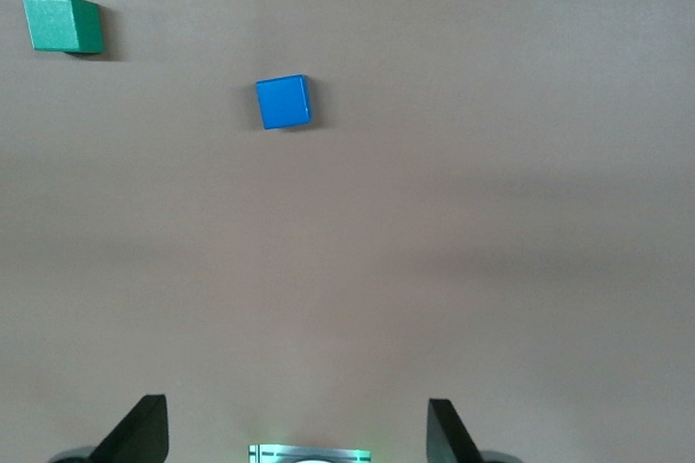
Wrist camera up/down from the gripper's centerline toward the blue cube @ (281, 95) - up
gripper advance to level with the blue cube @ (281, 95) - 32.4 centimeters
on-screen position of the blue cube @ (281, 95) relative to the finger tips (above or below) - above
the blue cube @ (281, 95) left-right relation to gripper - left
